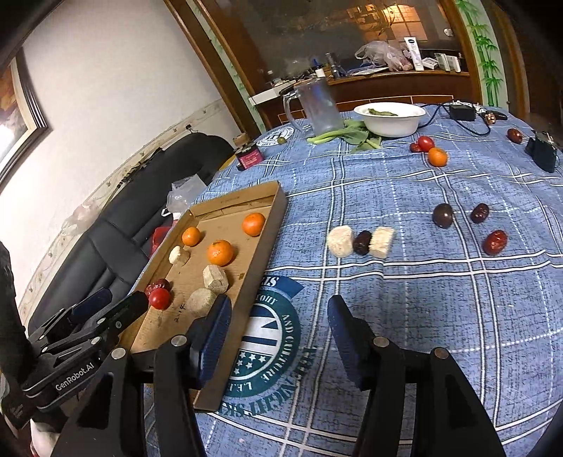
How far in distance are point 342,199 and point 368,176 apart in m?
0.058

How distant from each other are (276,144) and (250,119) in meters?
1.083

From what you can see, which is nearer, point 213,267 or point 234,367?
point 234,367

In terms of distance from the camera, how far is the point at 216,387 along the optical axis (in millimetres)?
150

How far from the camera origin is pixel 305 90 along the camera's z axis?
388 mm

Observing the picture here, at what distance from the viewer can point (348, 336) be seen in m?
0.080

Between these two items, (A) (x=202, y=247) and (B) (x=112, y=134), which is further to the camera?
(B) (x=112, y=134)

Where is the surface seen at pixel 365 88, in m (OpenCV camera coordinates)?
(0.381, -0.677, 0.712)

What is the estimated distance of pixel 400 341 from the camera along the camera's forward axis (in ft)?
0.440

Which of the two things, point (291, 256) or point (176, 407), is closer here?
point (176, 407)

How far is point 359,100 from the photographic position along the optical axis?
77.3 cm

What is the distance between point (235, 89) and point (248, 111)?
0.209 m

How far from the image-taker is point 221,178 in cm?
52.4

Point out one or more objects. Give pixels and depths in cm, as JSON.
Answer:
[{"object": "table", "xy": [440, 299], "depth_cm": 13.9}]

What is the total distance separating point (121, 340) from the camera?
23.3 cm

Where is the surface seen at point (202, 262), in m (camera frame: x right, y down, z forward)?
(-0.114, 0.030, 0.308)

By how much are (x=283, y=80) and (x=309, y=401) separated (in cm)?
148.8

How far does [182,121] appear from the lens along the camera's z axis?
4.168 ft
